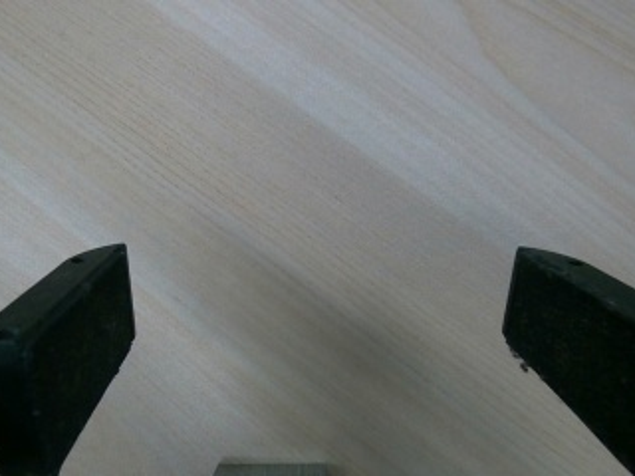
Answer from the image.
(1) Could you tell me how far apart the spot at (x=50, y=104) and the spot at (x=556, y=310) really are? Don't use digits.
Solution: Sixteen centimetres.
(2) is the spot at (x=556, y=310) behind the spot at (x=175, y=36) depth-wise
Return a boolean.
Solution: False
(3) Checking: how far is the spot at (x=50, y=104) from my camera right now? Don't use digits.
Solution: Fifteen centimetres.
(4) What's the range from the camera to the spot at (x=475, y=350)? Don't use digits.
Solution: Fourteen centimetres.
(5) From where this photo was taken, how far away is the spot at (x=151, y=397)? Don't use digits.
Solution: Thirteen centimetres.
